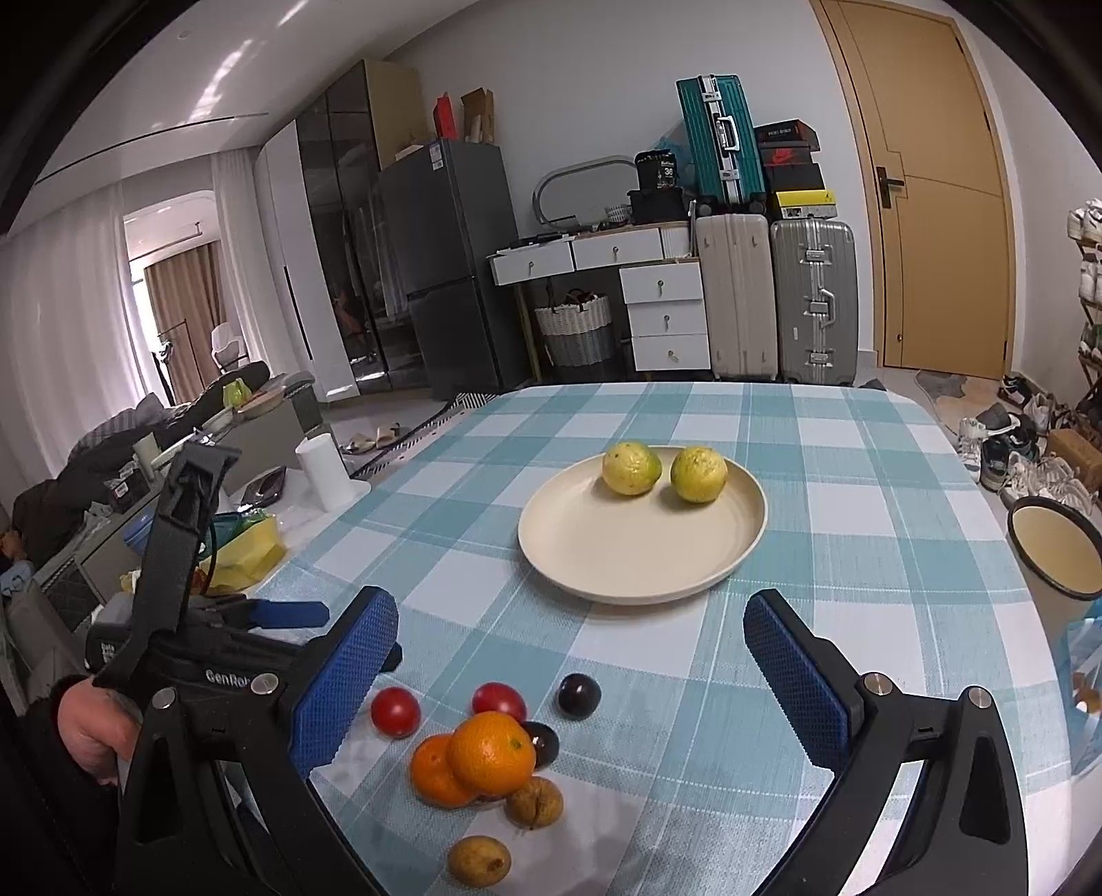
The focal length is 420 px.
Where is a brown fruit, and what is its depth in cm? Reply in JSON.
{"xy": [534, 807], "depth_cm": 15.9}
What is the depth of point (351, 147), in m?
2.077
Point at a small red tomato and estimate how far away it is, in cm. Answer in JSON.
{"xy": [396, 710], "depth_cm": 22.1}
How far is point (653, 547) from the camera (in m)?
0.345
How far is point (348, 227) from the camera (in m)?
2.416
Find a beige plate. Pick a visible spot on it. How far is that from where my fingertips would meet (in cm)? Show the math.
Where the fingertips would meet: at (574, 593), depth ~ 12.9 cm
Beige plate: at (603, 546), depth ~ 36.0 cm
Ahead = object depth - fingertip depth = 36.0 - 12.9 = 23.1 cm
Right of the fingertips ~ 2.6 cm
Down from the fingertips ~ 2.3 cm
Straight-line distance = sqrt(ahead**2 + right**2 + down**2) = sqrt(23.1**2 + 2.6**2 + 2.3**2) = 23.4 cm
